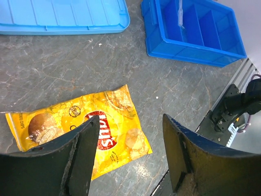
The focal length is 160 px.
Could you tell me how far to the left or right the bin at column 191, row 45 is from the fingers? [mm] right by 160
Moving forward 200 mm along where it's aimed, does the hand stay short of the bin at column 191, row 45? Yep.
